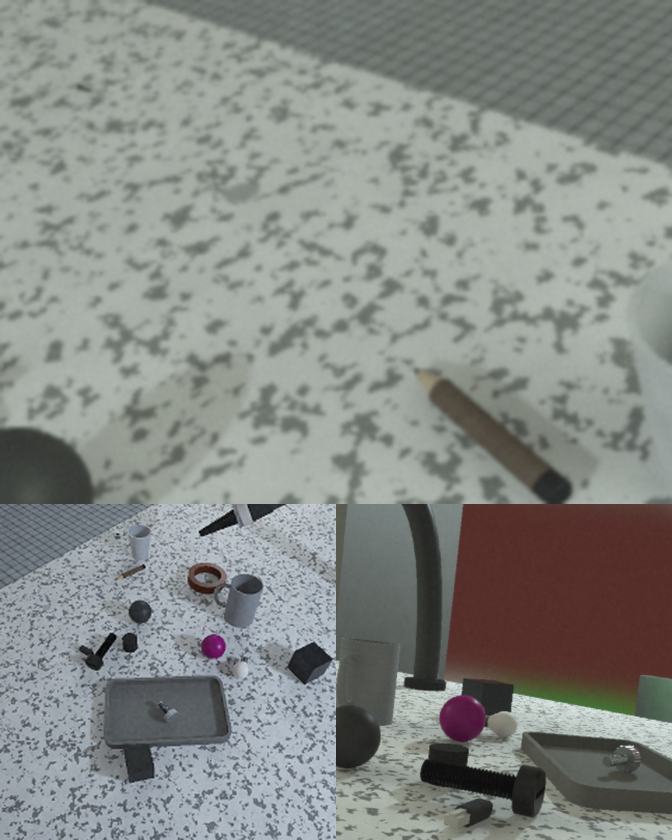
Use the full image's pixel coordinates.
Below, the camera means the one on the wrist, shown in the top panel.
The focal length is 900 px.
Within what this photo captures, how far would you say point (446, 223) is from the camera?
485mm

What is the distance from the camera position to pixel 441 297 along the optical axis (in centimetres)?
43.8

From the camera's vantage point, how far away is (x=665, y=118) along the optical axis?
1.822m

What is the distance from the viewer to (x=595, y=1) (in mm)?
2319

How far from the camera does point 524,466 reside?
0.330 metres

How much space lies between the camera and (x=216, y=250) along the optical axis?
1.687ft

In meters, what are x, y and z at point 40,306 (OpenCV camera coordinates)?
(-0.157, 0.030, 0.511)

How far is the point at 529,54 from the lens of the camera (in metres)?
2.170

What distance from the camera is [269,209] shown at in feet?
1.757
